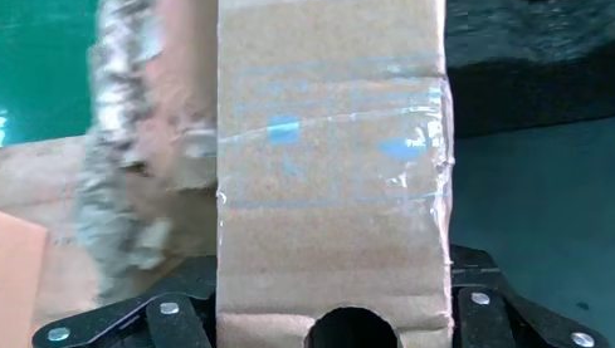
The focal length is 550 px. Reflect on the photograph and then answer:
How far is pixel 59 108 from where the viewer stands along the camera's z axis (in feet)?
4.769

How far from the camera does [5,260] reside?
1.030 meters

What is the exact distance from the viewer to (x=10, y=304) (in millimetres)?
1014

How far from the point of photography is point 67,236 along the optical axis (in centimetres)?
114.6

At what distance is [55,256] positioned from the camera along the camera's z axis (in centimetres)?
113.2

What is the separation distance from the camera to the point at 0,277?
100.6cm

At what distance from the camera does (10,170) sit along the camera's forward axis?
1.298m

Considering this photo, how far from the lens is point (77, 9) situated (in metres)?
1.531
